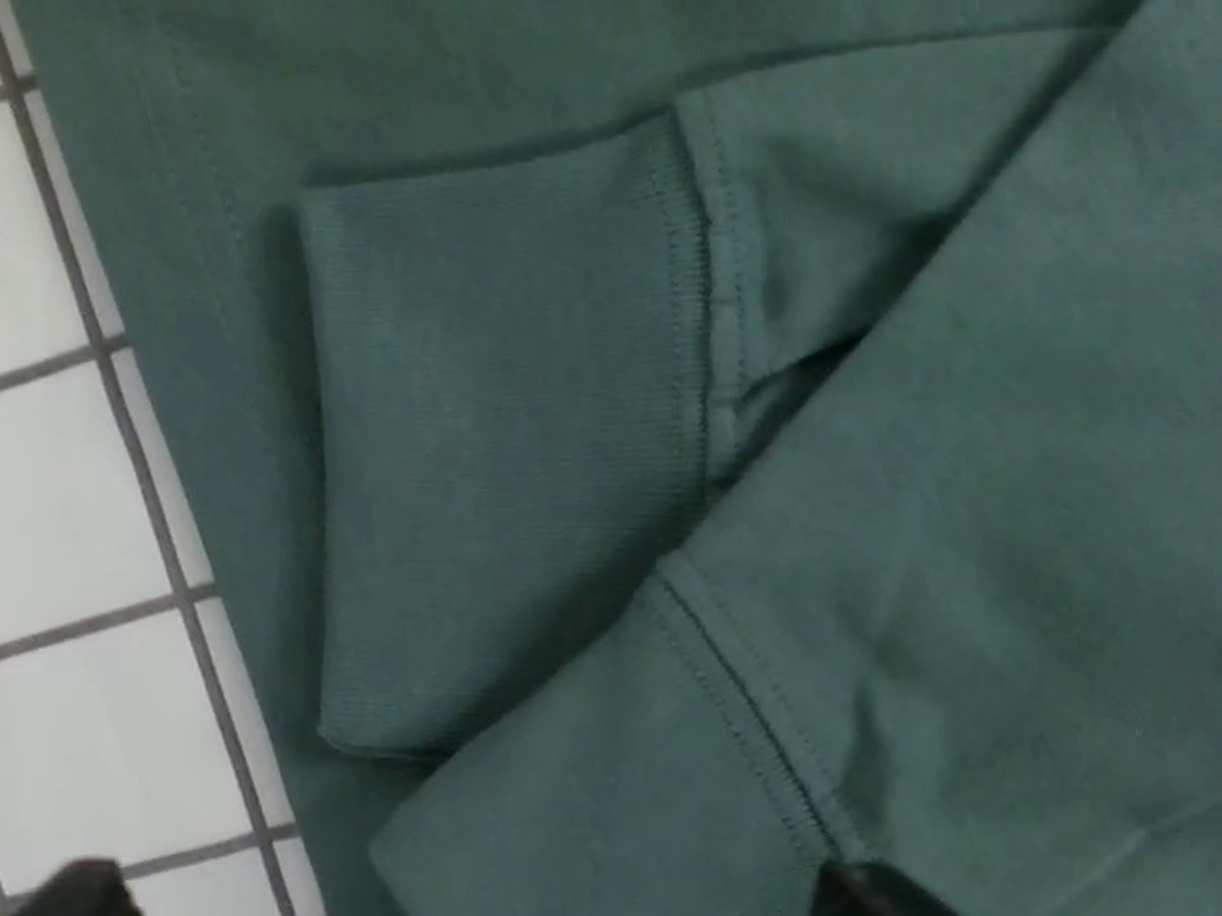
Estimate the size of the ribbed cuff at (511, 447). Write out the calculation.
Actual size ≈ 7.7 cm
Endpoints: (501, 165), (520, 697)
Size in pixels = √((520 − 501)² + (697 − 165)²) = 532 px
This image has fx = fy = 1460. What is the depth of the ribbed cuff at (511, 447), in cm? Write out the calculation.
Depth = focal length × actual size / size in pixels = 1460 × 7.7 / 532 = 21.1 cm
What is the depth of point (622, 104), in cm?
20.3
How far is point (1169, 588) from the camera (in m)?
0.201
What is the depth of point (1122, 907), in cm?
20.9
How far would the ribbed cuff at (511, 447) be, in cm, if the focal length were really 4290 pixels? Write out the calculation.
Depth = focal length × actual size / size in pixels = 4290 × 7.7 / 532 = 62.1 cm
